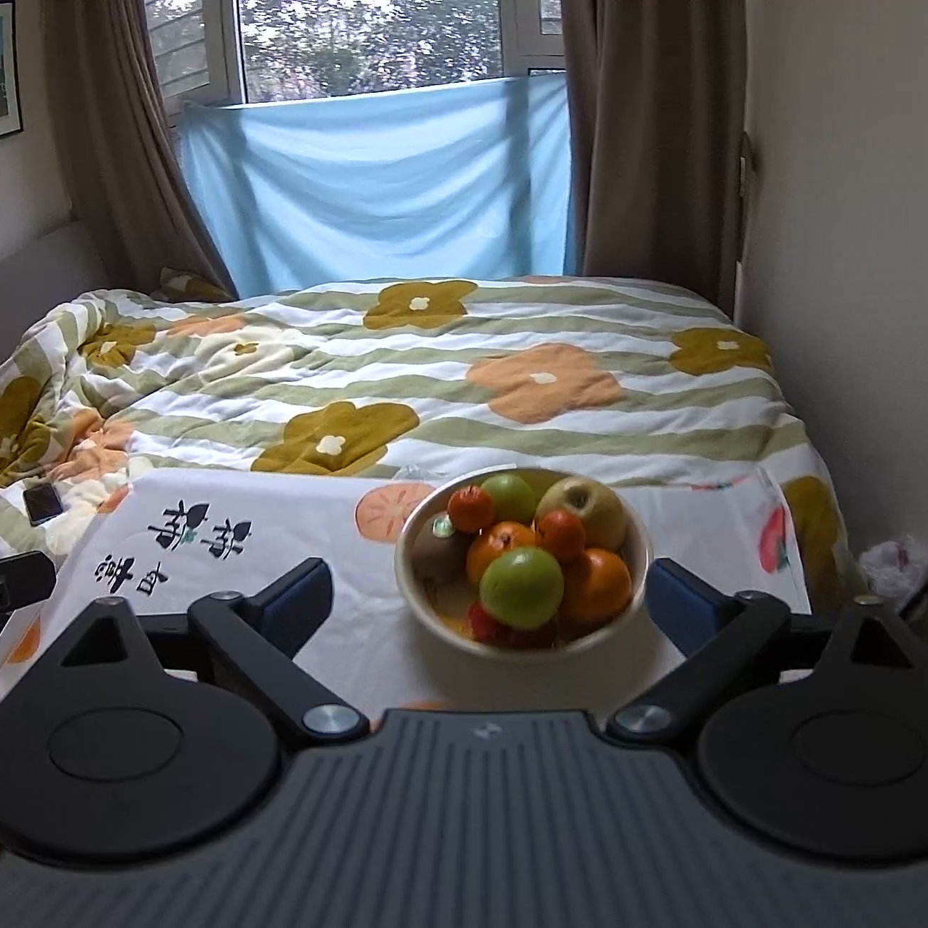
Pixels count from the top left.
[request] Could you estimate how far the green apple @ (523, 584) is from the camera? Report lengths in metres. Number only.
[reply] 0.329
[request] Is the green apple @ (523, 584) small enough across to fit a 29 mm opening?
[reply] No
